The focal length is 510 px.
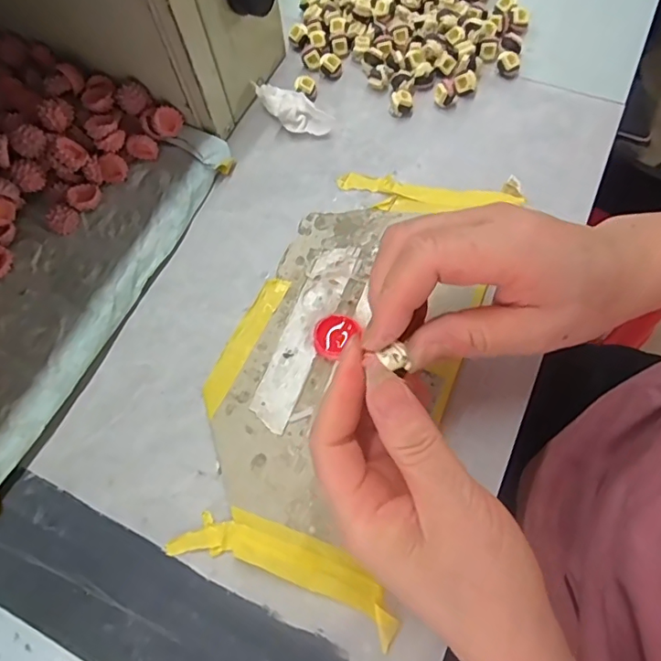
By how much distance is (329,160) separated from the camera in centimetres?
35.0

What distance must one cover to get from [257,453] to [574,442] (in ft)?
0.870

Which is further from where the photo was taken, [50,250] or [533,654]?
[50,250]

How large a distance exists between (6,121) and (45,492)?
22.9 centimetres

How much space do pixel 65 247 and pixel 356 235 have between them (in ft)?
0.608

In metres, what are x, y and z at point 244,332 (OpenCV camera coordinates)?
(-0.051, 0.001, 0.301)

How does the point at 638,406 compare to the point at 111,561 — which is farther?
the point at 638,406

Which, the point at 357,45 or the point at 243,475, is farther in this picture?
the point at 357,45

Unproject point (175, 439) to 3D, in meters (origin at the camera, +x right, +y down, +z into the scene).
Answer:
(-0.084, 0.059, 0.282)

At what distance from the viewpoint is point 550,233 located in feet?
0.680

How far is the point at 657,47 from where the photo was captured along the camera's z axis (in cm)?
68.8

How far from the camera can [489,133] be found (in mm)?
351

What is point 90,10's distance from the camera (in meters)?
0.290

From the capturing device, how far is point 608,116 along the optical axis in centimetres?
34.7

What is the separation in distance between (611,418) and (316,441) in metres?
0.291

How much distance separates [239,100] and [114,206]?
117 mm

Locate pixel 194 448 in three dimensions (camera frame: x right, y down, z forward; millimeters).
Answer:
(-73, 63, 278)

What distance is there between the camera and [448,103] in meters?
0.357

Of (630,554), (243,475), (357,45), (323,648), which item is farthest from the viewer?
(357,45)

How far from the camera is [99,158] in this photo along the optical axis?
0.330 m

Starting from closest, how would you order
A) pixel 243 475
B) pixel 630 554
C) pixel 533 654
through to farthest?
pixel 533 654 → pixel 243 475 → pixel 630 554

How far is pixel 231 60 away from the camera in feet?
1.113

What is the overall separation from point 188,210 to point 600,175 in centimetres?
27.3
